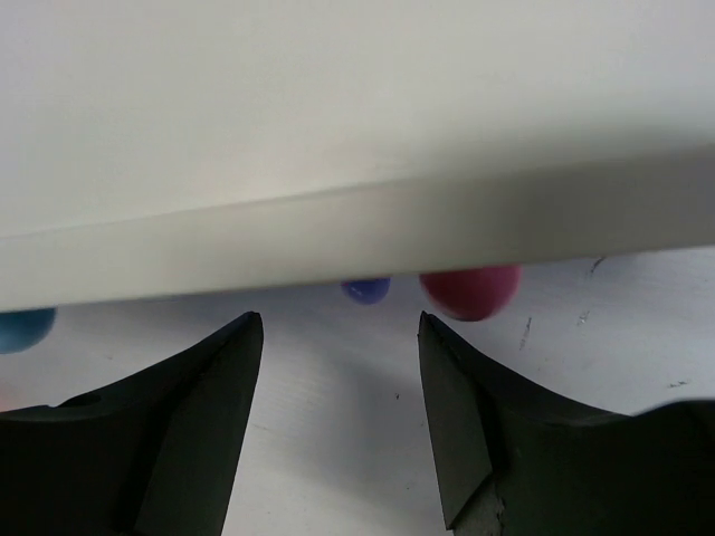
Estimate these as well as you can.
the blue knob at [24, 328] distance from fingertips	8.7 cm
